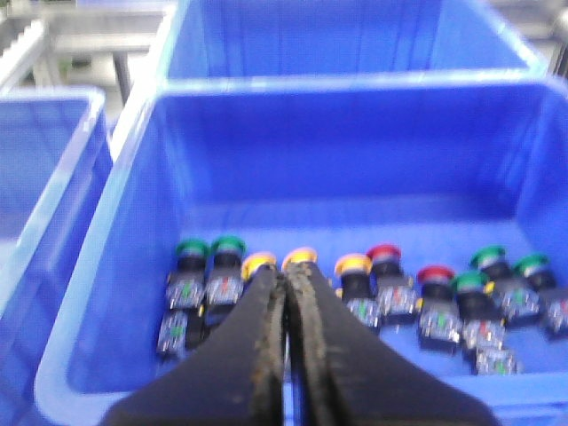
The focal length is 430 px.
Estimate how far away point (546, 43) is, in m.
1.066
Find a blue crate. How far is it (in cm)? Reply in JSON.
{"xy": [54, 150], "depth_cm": 48.0}
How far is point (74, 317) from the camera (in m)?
0.255
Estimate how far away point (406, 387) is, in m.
0.061
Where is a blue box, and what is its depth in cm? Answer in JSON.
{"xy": [237, 40], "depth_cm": 73.7}
